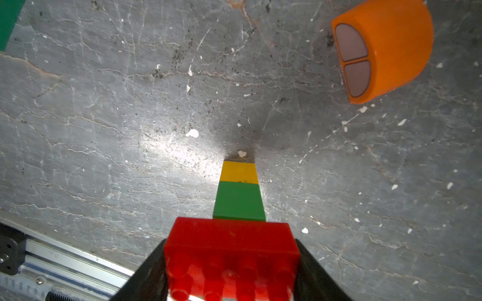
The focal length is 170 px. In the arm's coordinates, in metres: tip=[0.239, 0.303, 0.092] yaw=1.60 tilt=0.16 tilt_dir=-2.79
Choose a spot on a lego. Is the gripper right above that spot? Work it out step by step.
Lego: at (236, 259)
Spot straight below the gripper: (233, 247)
Offset right in the picture ~ 0.003 m
Offset up in the picture ~ 0.009 m (measured in the arm's xy plane; from this camera angle, the point appears below the landing spot)
Picture right, in the arm's axes = (cos(yaw), sin(yaw)) = (cos(1.60), sin(1.60)) = (-0.029, 1.000)
Picture up, in the arm's axes = (-sin(yaw), cos(yaw)) = (-1.000, -0.029)
Move = offset right * picture right + offset up * picture up = 0.003 * (-0.029, 1.000) + 0.009 * (-1.000, -0.029) = (-0.009, 0.003) m
Target = tip + move = (0.239, 0.303) + (-0.009, 0.003) = (0.230, 0.306) m
Length of the move = sqrt((-0.009)**2 + 0.003**2) = 0.009 m
Lined up (within 0.02 m)? 0.009 < 0.02, so yes
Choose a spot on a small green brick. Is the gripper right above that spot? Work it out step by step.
Small green brick: at (238, 204)
Spot straight below the gripper: (233, 247)
Offset right in the picture ~ 0.002 m
Offset up in the picture ~ 0.013 m
Picture right, in the arm's axes = (cos(yaw), sin(yaw)) = (cos(1.60), sin(1.60)) = (-0.029, 1.000)
Picture up, in the arm's axes = (-sin(yaw), cos(yaw)) = (-1.000, -0.029)
Move = offset right * picture right + offset up * picture up = 0.002 * (-0.029, 1.000) + 0.013 * (-1.000, -0.029) = (-0.013, 0.002) m
Target = tip + move = (0.239, 0.303) + (-0.013, 0.002) = (0.226, 0.305) m
Length of the move = sqrt((-0.013)**2 + 0.002**2) = 0.013 m
Lined up (within 0.02 m)? 0.013 < 0.02, so yes
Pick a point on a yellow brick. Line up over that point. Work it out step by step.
Yellow brick: at (238, 171)
Spot straight below the gripper: (233, 247)
Offset right in the picture ~ 0.001 m
Offset up in the picture ~ 0.016 m
Picture right, in the arm's axes = (cos(yaw), sin(yaw)) = (cos(1.60), sin(1.60)) = (-0.029, 1.000)
Picture up, in the arm's axes = (-sin(yaw), cos(yaw)) = (-1.000, -0.029)
Move = offset right * picture right + offset up * picture up = 0.001 * (-0.029, 1.000) + 0.016 * (-1.000, -0.029) = (-0.016, 0.001) m
Target = tip + move = (0.239, 0.303) + (-0.016, 0.001) = (0.223, 0.304) m
Length of the move = sqrt((-0.016)**2 + 0.001**2) = 0.016 m
Lined up before moving (within 0.02 m)? 0.016 < 0.02, so yes
